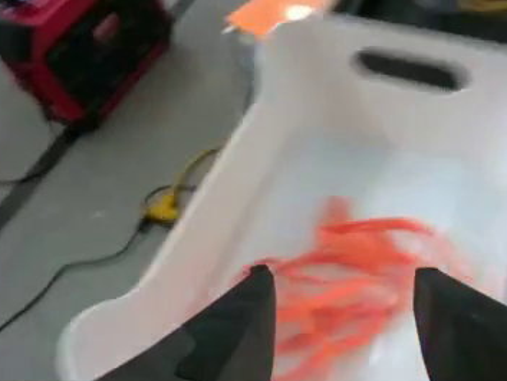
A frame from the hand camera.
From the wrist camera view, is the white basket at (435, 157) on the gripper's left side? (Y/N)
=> N.
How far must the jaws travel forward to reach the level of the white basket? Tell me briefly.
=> 0.157 meters from the fingertips.
